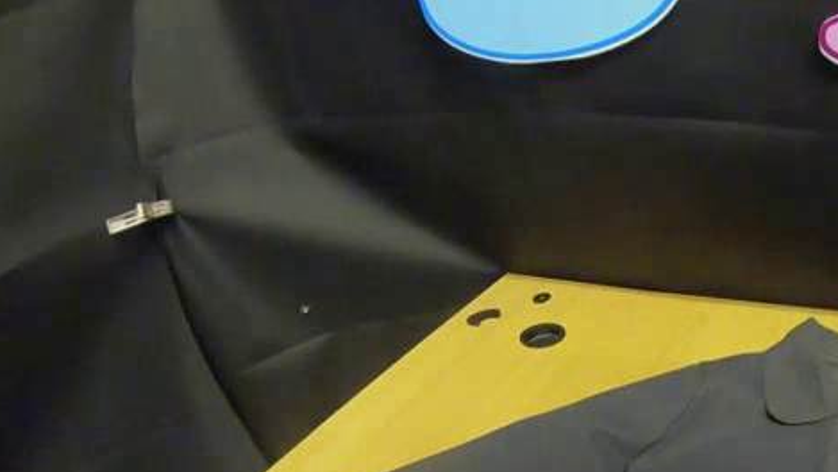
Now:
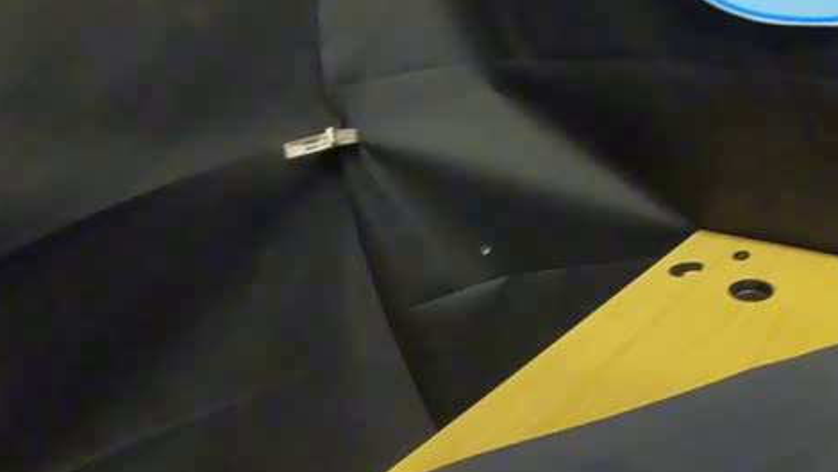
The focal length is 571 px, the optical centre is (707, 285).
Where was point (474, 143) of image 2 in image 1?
[278, 205]
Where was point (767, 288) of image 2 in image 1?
[559, 332]
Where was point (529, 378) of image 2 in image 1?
[324, 435]
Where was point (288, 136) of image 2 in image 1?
[108, 213]
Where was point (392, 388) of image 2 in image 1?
[238, 450]
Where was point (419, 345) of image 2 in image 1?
[251, 406]
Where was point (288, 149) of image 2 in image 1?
[110, 225]
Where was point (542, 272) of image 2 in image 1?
[357, 327]
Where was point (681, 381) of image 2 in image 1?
[451, 439]
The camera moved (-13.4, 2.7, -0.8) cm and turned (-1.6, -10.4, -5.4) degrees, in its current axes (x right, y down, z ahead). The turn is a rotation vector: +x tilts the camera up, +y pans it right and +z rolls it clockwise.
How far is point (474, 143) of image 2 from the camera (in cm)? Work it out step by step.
Same point in image 1: (278, 205)
Lens distortion: too large to triangulate
Depth by eye ≈ 72.1 cm
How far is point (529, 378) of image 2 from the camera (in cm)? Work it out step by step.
Same point in image 1: (324, 435)
Lens distortion: too large to triangulate
Depth by eye ≈ 52.2 cm
